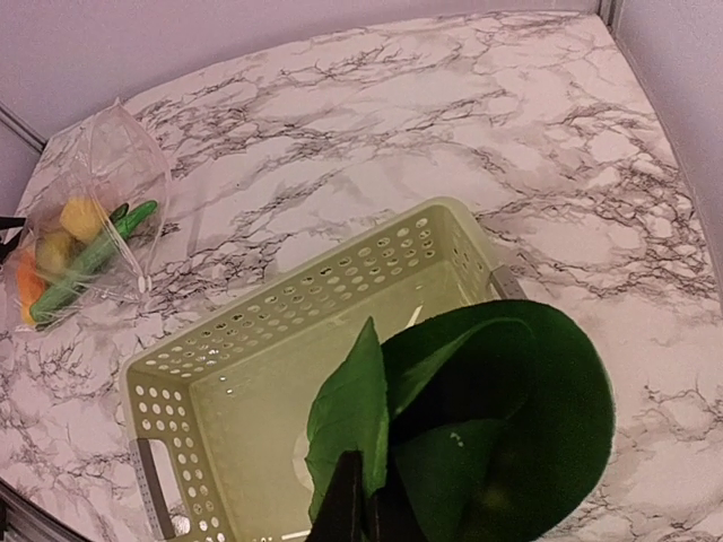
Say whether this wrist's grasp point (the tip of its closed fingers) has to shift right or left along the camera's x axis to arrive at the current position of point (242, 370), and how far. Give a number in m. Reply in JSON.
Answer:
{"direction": "left", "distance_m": 0.099}

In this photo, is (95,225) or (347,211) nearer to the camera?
(347,211)

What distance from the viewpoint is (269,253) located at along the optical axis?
375 millimetres

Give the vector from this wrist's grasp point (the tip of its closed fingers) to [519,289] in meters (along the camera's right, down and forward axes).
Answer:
(0.098, -0.039, 0.124)

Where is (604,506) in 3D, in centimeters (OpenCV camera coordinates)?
(19.1, 18.0, 21.2)

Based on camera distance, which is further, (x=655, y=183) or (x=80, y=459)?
(x=80, y=459)

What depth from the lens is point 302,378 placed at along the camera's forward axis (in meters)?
0.312

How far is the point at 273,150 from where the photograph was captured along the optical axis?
431 mm

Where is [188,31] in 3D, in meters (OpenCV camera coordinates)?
(-0.267, -0.385, 0.514)

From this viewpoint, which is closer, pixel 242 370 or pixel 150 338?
pixel 242 370

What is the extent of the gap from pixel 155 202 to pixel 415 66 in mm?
355

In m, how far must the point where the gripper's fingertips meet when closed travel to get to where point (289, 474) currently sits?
0.227

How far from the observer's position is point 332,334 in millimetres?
321

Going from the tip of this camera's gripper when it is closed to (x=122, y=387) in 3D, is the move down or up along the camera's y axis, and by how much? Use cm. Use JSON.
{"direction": "down", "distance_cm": 4.5}

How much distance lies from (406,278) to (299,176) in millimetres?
167

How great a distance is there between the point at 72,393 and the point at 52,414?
56 millimetres

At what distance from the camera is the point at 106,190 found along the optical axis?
51.0 cm

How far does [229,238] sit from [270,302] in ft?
0.496

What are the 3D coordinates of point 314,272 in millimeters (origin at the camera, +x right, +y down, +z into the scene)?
(-26, 3, 268)

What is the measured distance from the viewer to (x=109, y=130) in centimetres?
58.6

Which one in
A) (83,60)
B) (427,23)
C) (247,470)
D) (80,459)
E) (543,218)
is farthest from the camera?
(83,60)

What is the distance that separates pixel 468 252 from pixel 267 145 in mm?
291

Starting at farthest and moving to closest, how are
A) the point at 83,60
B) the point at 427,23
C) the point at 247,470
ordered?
the point at 83,60 → the point at 427,23 → the point at 247,470

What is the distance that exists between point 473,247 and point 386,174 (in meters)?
0.163

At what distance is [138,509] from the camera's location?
0.301m

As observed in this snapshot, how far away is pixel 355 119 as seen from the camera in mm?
418

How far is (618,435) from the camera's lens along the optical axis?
0.231m
